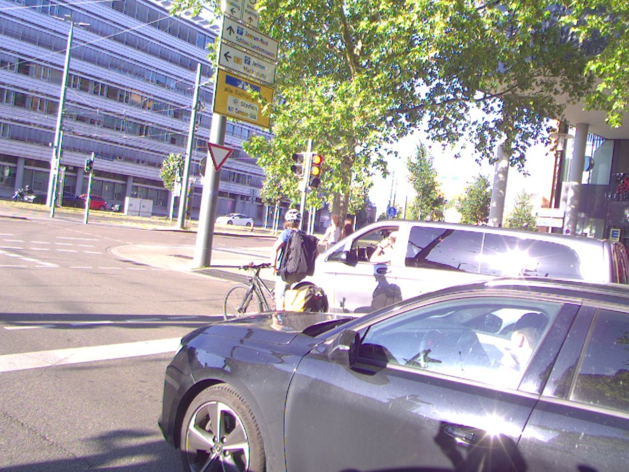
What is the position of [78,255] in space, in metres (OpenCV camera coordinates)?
(-6.46, 0.51, 15.37)

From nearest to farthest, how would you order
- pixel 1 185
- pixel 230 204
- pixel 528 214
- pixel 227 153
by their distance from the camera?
pixel 227 153
pixel 528 214
pixel 1 185
pixel 230 204

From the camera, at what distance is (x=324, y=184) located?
1625 centimetres

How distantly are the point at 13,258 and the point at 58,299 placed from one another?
17.8 ft

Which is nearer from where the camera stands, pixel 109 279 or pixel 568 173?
pixel 109 279

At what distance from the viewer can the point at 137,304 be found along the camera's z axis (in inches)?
346

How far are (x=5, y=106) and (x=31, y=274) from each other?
177ft

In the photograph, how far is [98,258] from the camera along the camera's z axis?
1527 centimetres

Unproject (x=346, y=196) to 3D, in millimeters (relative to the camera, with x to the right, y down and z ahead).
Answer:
(1145, -1294, 17774)

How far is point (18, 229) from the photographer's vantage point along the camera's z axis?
21.1 meters

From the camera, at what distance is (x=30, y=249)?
49.9ft

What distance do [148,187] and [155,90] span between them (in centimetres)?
1162

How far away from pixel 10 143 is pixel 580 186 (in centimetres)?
5413

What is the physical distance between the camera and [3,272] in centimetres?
1047

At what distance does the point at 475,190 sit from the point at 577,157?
11.0m

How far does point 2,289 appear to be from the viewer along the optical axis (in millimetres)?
8759

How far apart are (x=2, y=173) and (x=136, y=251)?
5254cm

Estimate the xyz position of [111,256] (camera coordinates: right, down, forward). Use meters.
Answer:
(-5.92, 0.59, 16.29)

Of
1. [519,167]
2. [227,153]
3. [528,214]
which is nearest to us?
[227,153]

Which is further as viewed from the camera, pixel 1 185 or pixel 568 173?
pixel 1 185

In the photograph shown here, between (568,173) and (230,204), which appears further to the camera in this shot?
(230,204)

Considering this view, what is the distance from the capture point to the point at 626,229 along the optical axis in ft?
107

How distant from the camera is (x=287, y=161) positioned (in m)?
16.2
